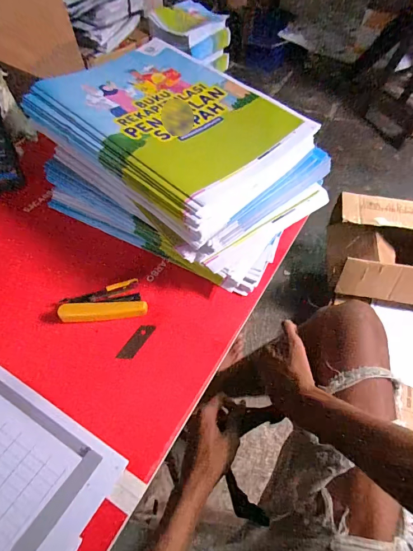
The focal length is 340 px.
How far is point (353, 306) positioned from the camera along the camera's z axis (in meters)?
0.485

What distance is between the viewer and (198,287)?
1.477 ft

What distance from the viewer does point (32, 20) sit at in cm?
118.0

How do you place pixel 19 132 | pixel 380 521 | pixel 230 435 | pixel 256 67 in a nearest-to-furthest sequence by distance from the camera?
pixel 380 521 → pixel 230 435 → pixel 19 132 → pixel 256 67

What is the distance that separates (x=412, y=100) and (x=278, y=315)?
1.805m

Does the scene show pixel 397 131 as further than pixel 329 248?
Yes

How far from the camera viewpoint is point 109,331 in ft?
1.317

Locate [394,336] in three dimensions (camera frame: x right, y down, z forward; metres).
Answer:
(0.633, 0.206, 1.151)

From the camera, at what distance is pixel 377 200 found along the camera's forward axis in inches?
48.75

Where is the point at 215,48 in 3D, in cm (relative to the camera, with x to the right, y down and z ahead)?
(4.6, -112.1, 169.6)

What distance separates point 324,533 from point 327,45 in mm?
2639

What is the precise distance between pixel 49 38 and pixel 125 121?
1.168 meters

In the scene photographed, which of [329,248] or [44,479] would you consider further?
[329,248]

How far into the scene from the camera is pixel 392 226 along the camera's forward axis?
3.935ft

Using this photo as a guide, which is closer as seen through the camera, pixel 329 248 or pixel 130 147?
pixel 130 147

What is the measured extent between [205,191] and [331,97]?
96.69 inches

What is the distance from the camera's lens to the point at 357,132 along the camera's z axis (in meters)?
2.266

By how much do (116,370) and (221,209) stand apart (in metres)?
0.217

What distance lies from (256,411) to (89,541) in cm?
27.1

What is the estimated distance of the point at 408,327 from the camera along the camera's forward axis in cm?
116.4

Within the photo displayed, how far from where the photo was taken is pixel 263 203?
1.383ft

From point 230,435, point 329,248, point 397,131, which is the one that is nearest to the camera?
point 230,435

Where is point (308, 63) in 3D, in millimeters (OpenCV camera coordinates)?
(689, -1429, 2310)
